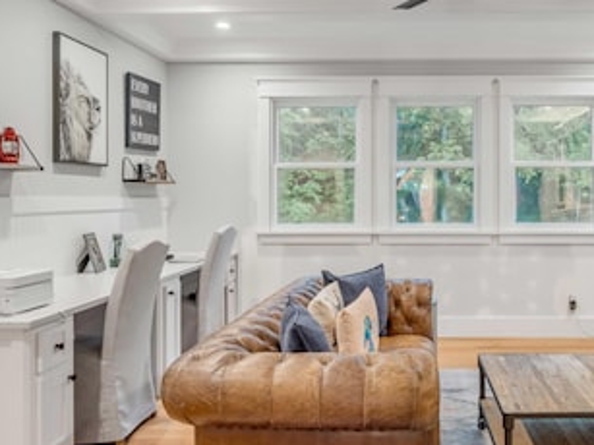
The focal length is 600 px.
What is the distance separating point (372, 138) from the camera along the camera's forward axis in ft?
16.9

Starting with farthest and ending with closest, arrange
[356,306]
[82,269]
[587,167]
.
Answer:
[587,167], [82,269], [356,306]

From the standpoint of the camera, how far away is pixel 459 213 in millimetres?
5137

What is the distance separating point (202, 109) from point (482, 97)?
8.09 feet

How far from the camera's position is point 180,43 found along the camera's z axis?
534cm

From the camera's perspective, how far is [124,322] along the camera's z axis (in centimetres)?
317

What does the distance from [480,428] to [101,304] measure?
209 cm

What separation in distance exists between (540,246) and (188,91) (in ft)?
11.1

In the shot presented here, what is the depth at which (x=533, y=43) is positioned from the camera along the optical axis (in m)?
4.69

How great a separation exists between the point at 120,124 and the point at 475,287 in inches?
123

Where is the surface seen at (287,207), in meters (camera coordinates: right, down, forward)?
(-0.06, -0.14, 5.46)

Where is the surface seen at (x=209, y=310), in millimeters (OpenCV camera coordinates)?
(-534, 562, 4060)

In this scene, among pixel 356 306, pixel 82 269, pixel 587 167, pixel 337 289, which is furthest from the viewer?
pixel 587 167

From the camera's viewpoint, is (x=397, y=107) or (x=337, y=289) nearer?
(x=337, y=289)

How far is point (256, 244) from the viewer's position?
5415 millimetres

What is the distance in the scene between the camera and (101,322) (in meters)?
3.54

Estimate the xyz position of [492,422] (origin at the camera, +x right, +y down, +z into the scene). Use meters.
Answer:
(0.92, 0.94, 2.75)

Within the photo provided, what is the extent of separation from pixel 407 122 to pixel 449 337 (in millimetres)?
1906

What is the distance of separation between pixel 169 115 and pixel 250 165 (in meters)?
0.84

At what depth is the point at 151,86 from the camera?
5141mm

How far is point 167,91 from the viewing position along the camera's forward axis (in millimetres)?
5508

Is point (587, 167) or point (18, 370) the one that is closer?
point (18, 370)

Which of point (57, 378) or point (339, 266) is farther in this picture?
point (339, 266)
